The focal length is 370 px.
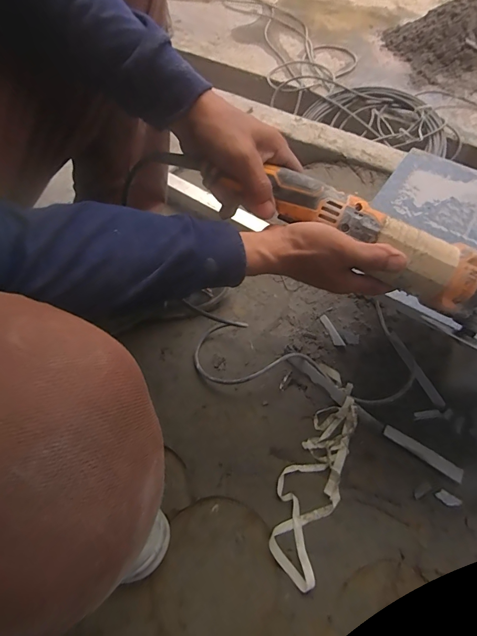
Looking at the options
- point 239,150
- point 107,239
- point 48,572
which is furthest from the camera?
point 239,150

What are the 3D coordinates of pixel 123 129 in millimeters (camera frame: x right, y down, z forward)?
(-149, -245, 476)

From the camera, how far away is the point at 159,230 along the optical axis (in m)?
0.325

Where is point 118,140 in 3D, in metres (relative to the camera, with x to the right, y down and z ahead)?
(-0.160, -0.236, 0.487)

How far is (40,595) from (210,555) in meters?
0.433

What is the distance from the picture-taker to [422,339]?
2.263 ft

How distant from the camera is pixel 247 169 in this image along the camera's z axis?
1.147 ft

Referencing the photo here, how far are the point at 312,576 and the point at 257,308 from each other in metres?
0.439

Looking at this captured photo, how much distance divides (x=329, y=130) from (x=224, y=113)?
861mm

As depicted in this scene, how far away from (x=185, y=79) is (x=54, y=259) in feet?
0.703

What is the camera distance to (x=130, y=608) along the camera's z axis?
1.433 ft

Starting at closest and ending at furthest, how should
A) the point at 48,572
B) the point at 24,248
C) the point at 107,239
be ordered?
the point at 48,572 → the point at 24,248 → the point at 107,239

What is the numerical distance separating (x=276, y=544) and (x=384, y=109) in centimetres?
136.0

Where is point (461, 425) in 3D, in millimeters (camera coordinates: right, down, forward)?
(358, 172, 587)

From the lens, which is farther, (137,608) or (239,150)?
(137,608)

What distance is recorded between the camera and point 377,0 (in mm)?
2022

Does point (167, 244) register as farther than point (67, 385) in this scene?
Yes

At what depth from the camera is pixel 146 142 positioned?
51.0 centimetres

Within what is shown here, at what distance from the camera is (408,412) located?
1.967 ft

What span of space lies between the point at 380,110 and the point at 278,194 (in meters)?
1.154

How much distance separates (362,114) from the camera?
4.179 ft

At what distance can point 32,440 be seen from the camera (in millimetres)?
107

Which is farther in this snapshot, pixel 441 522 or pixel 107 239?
pixel 441 522
